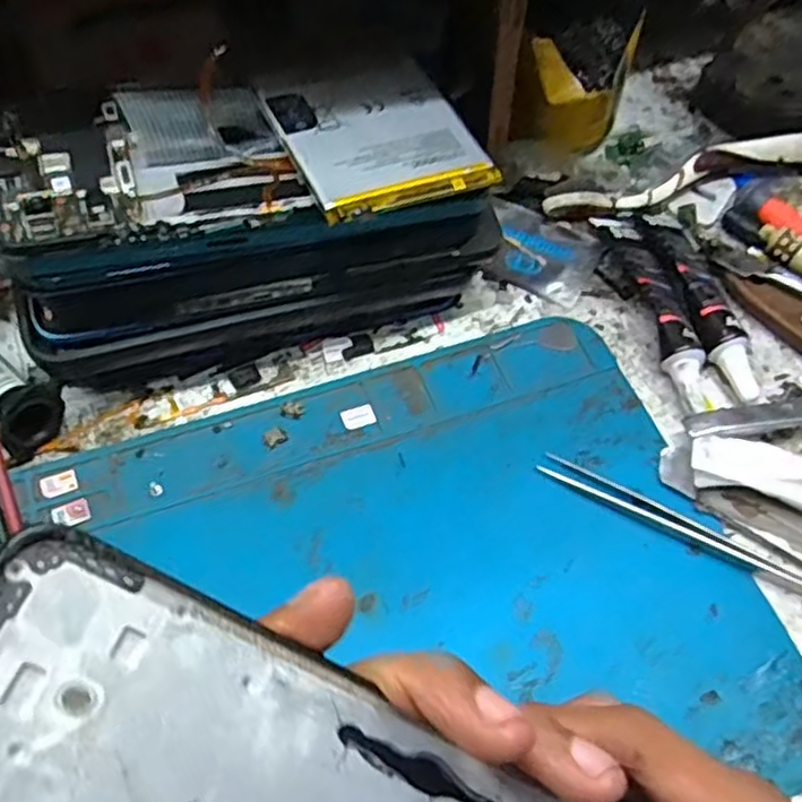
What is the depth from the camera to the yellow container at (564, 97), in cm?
35.0
